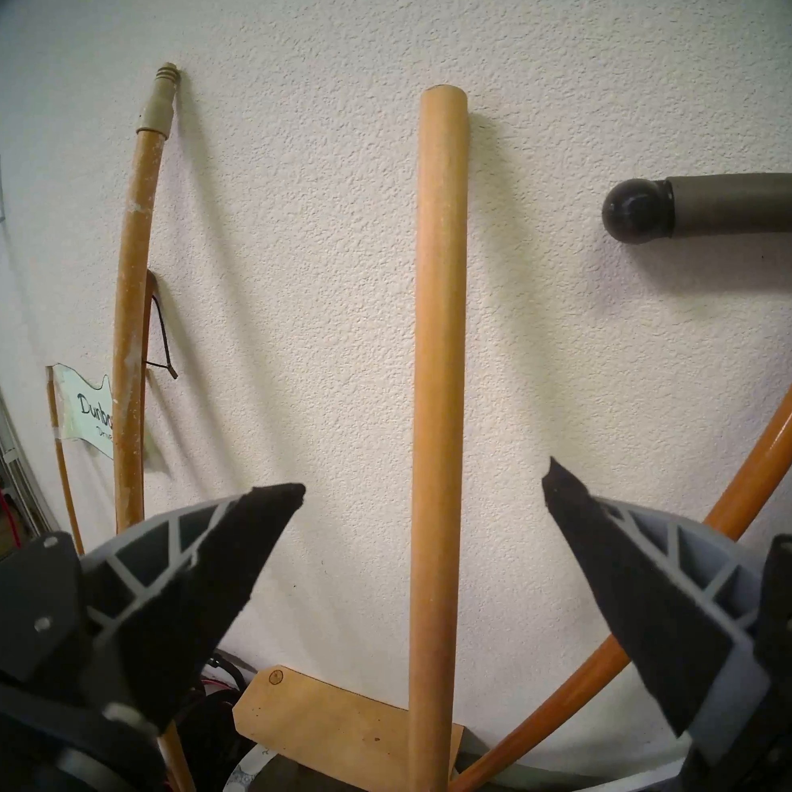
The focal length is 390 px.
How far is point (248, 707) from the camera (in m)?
0.571
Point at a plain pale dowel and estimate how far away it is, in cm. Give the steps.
Pixel: (445, 105)
Edges: (413, 438), (462, 439)
Apparent span = sqrt((462 - 413)^2 + (439 - 438)^2) = 49 px
Real span: about 3.0 cm
Distance from the camera = focal length * real span / apparent span = 390 * 3.0 / 49 = 23.9 cm
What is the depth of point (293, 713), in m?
0.564
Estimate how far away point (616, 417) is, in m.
0.288
